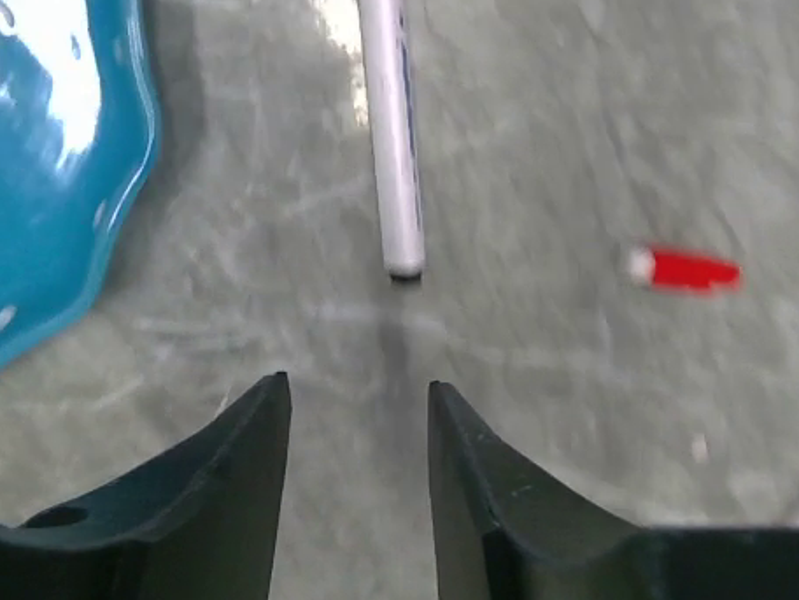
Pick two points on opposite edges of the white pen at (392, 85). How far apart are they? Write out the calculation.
Actual span ≈ 1.3 cm
Opposite edges: (366, 88), (410, 84)
Span in pixels = √((410 - 366)² + (88 - 84)²) = 44 px
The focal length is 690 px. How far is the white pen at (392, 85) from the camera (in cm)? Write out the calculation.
Distance = focal length × actual span / span in pixels = 690 × 1.3 / 44 = 20.4 cm
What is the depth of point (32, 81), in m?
0.185
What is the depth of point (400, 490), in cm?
25.1
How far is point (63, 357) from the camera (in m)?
0.222
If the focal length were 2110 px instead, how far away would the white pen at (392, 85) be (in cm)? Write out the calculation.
Distance = focal length × actual span / span in pixels = 2110 × 1.3 / 44 = 62.3 cm
